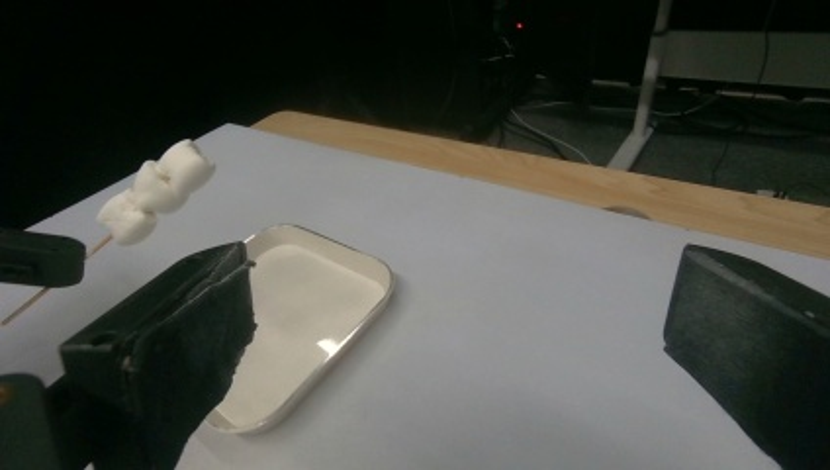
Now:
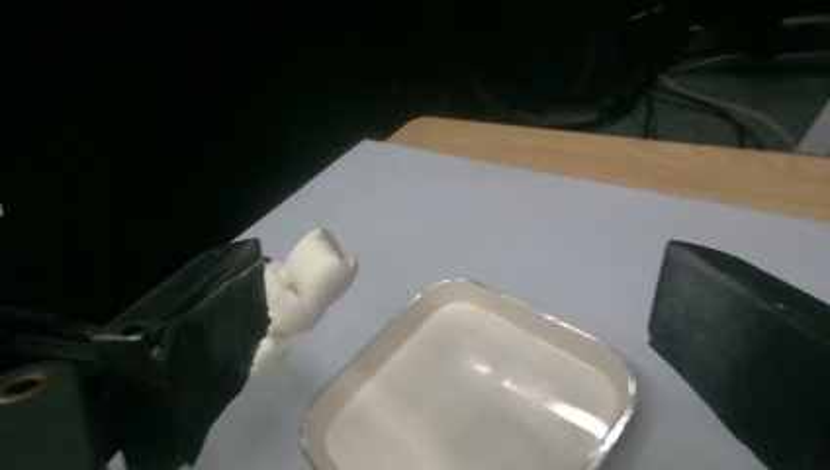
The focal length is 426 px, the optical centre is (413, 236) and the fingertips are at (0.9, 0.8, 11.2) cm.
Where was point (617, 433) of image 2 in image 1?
[370, 313]
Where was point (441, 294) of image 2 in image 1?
[270, 238]
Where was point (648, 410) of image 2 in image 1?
[401, 305]
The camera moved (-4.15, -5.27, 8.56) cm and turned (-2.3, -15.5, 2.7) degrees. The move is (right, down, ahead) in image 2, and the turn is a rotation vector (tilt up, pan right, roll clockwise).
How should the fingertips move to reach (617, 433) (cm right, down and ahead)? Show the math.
In image 1: (370, 313)
Lens distortion: small
With the camera's turn undone = (370, 313) rotated by (2.3, 15.5, -2.7) degrees = (489, 295)
Shift in y = 295 - 433 = -138 px
Pixels from centre = 295 - 236 = 59 px
Depth = (focal length × move down - pixels from centre × move ahead) / shift = (426 × (-5.27) - 59 × 8.56) / (-138) = (-2245.02 - 505.04) / (-138) = -2750.06 / (-138) = 19.9 cm
Right of the camera ≈ 9.7 cm
Down from the camera ≈ 9.4 cm
From the fingertips = (right, down, depth) - fingertips = (9.7, 9.4, 19.9) - (0.9, 0.8, 11.2) = (8.8, 8.6, 8.7) cm
Between the fingers? no
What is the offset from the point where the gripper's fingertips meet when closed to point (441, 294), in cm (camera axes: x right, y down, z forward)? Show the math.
In image 1: (270, 238)
Lens distortion: small
With the camera's turn undone = (270, 238) rotated by (2.3, 15.5, -2.7) degrees = (390, 225)
Shift in y = 225 - 294 = -69 px
Pixels from centre = 225 - 236 = -11 px
Depth = (focal length × move down - pixels from centre × move ahead) / shift = (426 × (-5.27) - (-11) × 8.56) / (-69) = (-2245.02 - (-94.16)) / (-69) = -2150.86 / (-69) = 31.2 cm
Right of the camera = (x - centre x) × depth / focal length = (441 - 413) × 31.2 / 426 = 2.1 cm
Down from the camera = (y - centre y) × depth / focal length = (294 - 236) × 31.2 / 426 = 4.2 cm
From the fingertips = (right, down, depth) - fingertips = (2.1, 4.2, 31.2) - (0.9, 0.8, 11.2) = (1.2, 3.4, 20.0) cm
Between the fingers? no
